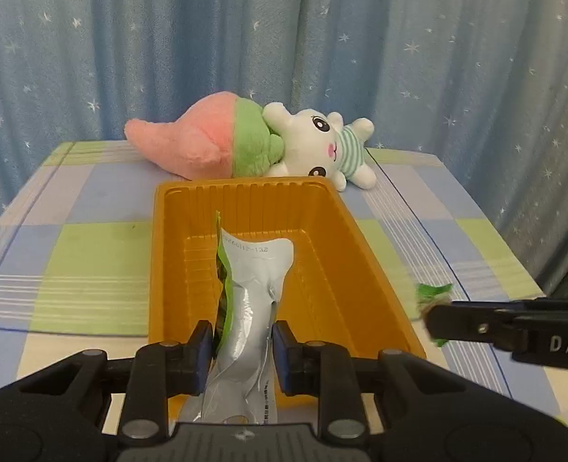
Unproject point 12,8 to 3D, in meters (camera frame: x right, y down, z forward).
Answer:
(-0.510, -0.449, 0.423)

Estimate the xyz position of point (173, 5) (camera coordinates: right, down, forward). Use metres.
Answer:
(-0.194, -0.424, 0.536)

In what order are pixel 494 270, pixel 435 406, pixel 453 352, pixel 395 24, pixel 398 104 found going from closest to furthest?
pixel 435 406
pixel 453 352
pixel 494 270
pixel 395 24
pixel 398 104

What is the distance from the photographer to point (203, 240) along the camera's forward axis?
0.420 meters

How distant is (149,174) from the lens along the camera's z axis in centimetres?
53.0

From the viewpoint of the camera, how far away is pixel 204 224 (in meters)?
0.417

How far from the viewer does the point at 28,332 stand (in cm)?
28.6

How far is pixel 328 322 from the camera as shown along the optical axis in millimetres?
356

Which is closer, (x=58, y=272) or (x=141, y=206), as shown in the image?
(x=58, y=272)

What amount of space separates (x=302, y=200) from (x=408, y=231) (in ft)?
0.568

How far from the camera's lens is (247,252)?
0.162 metres

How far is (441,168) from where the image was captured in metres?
0.672

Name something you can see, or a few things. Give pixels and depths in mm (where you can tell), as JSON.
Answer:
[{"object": "empty orange tray", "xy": [370, 270], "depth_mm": 332}, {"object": "checked tablecloth", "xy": [64, 251], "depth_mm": 380}, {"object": "candy", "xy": [432, 292]}]

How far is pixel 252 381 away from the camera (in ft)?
0.438

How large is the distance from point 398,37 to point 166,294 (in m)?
0.645

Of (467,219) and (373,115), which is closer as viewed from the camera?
(467,219)

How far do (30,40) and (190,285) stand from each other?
59.7 cm

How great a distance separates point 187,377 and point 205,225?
33.7 centimetres
